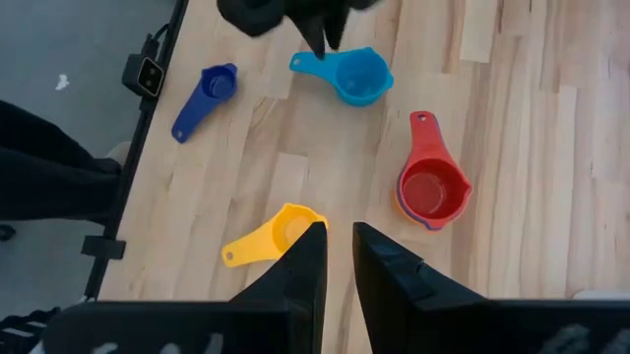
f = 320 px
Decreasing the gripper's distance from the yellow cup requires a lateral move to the left.
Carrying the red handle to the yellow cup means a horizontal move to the left in the frame.
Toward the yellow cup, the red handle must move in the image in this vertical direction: down.
